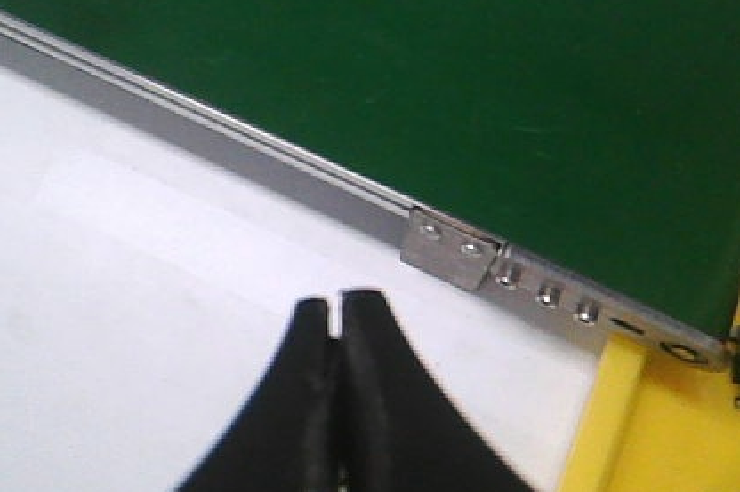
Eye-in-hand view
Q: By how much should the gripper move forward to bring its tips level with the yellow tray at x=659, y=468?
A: 16.3 cm ahead.
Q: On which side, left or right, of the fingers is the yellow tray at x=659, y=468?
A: Right, that's it.
